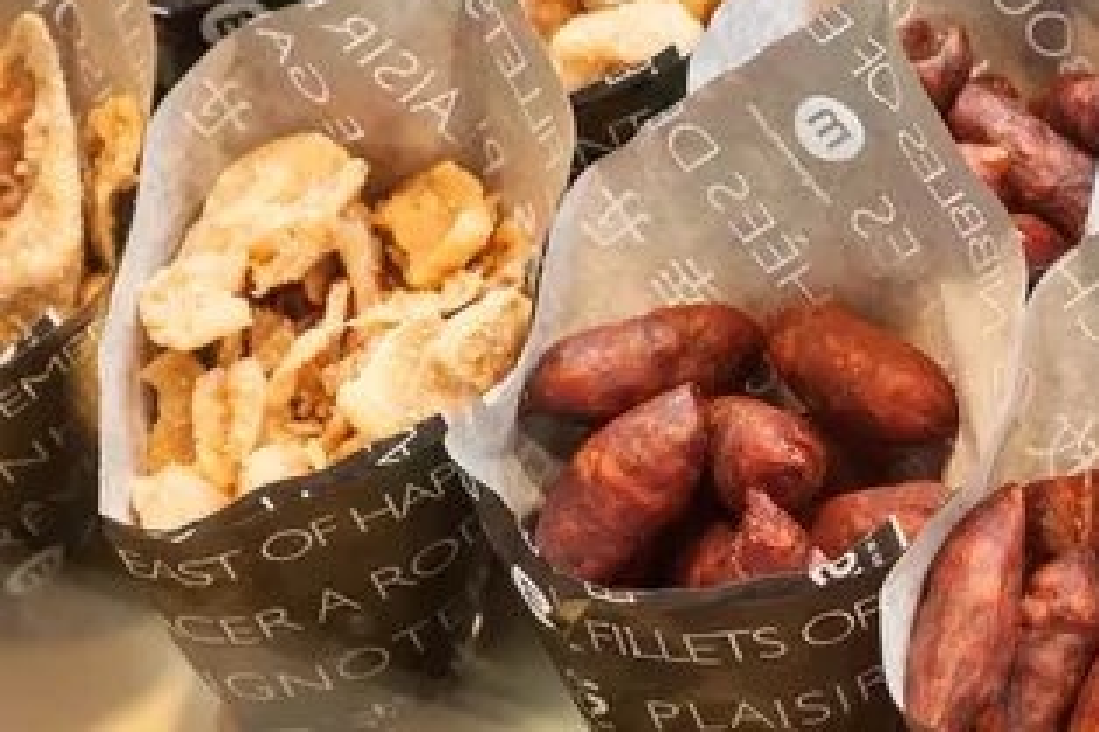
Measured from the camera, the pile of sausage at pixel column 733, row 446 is 743 mm away.
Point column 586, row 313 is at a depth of 785 mm.
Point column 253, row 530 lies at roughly 735 mm from the camera.
